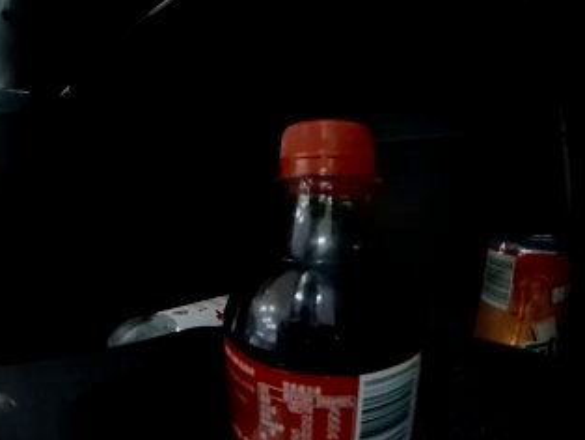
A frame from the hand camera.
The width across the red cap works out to fifteen millimetres.
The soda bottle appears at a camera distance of fifty-nine millimetres.
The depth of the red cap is seventy-four millimetres.
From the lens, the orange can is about one hundred fifty-four millimetres away.
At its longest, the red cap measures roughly twenty-six millimetres.
